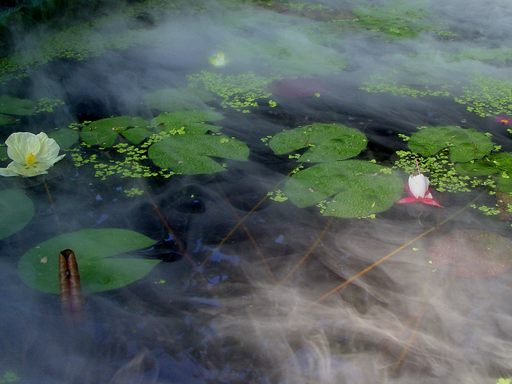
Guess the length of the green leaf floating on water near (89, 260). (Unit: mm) About 163 mm, I think.
